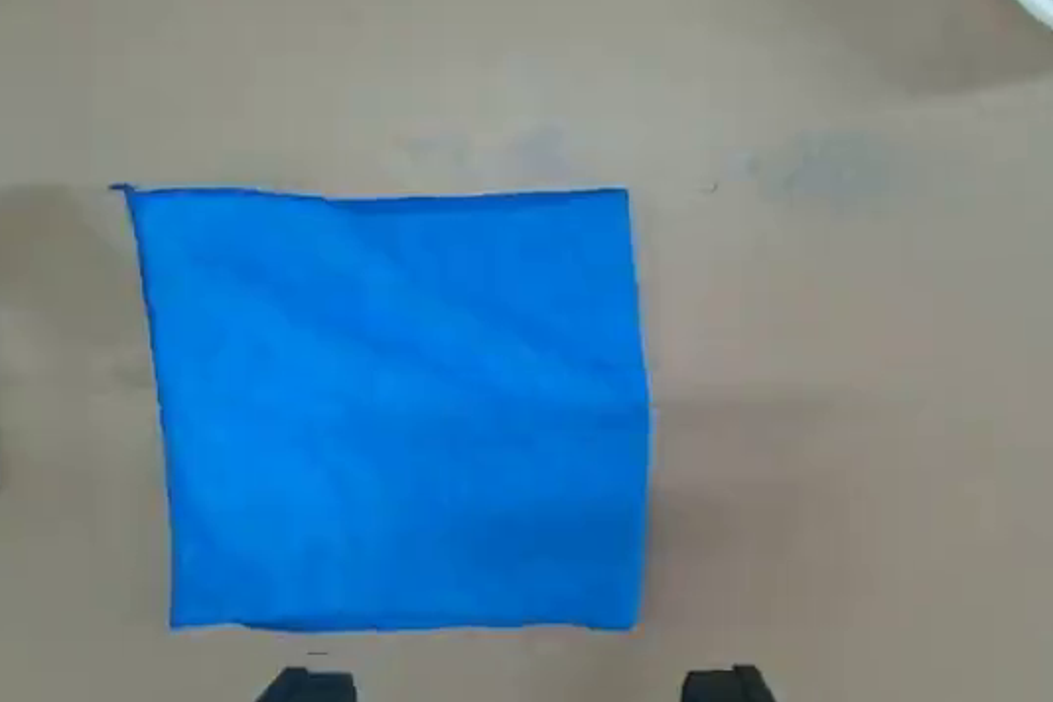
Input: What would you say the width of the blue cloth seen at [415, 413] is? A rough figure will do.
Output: 38 centimetres
